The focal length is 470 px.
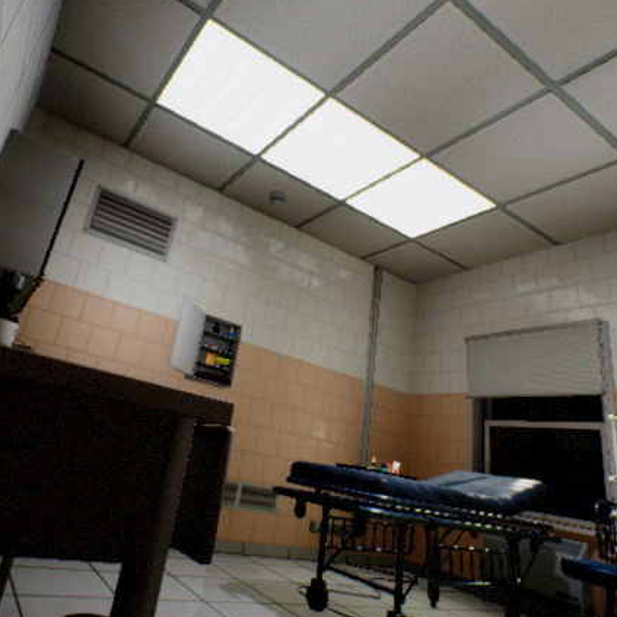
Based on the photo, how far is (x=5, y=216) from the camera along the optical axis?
2.37m

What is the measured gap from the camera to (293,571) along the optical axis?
3.98 m

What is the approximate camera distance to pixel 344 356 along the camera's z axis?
538cm

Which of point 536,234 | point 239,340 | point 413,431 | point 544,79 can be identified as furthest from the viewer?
point 413,431

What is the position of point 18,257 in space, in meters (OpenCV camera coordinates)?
(-1.60, -0.28, 2.38)

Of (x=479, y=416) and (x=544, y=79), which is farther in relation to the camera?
(x=479, y=416)

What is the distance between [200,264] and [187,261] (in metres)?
0.14

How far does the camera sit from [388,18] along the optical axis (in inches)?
107

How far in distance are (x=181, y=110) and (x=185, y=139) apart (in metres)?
0.37

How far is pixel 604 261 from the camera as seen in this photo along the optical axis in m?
4.62

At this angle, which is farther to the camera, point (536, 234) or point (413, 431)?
point (413, 431)

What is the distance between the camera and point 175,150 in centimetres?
412

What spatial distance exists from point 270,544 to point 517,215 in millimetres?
3792

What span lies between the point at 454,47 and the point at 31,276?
9.30 ft

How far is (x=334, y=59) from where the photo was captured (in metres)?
3.03

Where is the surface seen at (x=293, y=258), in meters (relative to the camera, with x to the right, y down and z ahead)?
(-0.19, -0.56, 5.19)

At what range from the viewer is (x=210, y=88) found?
335 centimetres

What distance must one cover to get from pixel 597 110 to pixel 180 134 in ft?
10.1

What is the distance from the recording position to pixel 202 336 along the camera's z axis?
14.2 ft

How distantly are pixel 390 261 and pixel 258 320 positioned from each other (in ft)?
6.33

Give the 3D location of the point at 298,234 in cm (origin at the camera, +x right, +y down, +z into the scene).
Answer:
(-14, -85, 529)

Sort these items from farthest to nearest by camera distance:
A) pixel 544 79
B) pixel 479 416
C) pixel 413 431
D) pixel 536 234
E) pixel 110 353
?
1. pixel 413 431
2. pixel 479 416
3. pixel 536 234
4. pixel 110 353
5. pixel 544 79

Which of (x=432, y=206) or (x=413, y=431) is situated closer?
(x=432, y=206)
